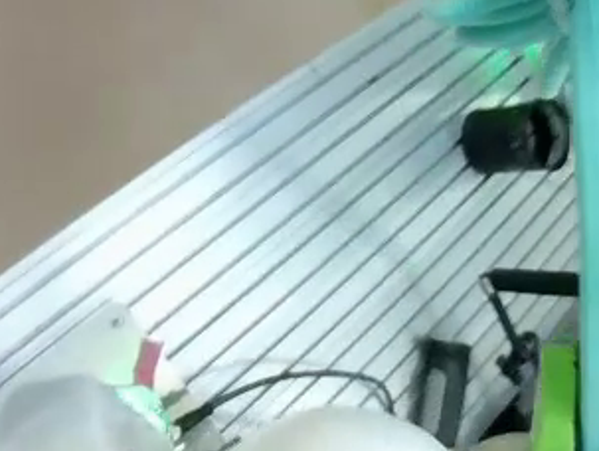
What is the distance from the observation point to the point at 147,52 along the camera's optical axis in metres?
0.503

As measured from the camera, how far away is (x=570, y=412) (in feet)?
0.406

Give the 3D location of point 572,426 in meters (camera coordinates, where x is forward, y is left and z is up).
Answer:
(0.121, -0.050, -0.037)

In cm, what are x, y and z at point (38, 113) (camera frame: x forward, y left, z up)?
(44.2, 17.1, 7.3)

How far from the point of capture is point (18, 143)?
0.430 metres

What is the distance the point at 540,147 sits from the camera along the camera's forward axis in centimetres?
71.8

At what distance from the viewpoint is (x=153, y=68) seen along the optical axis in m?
0.507

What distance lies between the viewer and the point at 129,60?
492 millimetres

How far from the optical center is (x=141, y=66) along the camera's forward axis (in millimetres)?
498

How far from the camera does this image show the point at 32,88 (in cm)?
43.8

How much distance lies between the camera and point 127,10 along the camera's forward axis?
49.3cm
